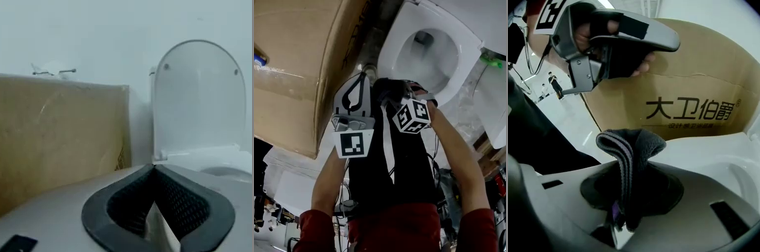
Operator: Next: the lid @ [199, 96] or the spot at [246, 79], which is closer to the camera?
Robot: lid @ [199, 96]
Operator: what is distance of the spot at [52, 19] to the camera
I need it in centimetres.
Robot: 51.2
Operator: For the spot at [249, 93] and the spot at [193, 114], whose distance to the camera is larger?
Robot: spot at [249, 93]
Operator: what is distance of the spot at [214, 62] to the camera
I need it in centimetres.
Robot: 32.8
Operator: So how far away from us is the spot at [239, 108] in this picture (centimetres)?
Robot: 34.5
Operator: How much is the distance from the spot at [239, 108] to the lid @ [199, 96] (centimetres)?
Robot: 18.1
Operator: What is the true 3D distance from the spot at [193, 114] to the spot at [187, 138] (centimetres)?
Robot: 8.6
Operator: depth of the spot at [187, 138]
I need it in centimetres.
Robot: 39.8
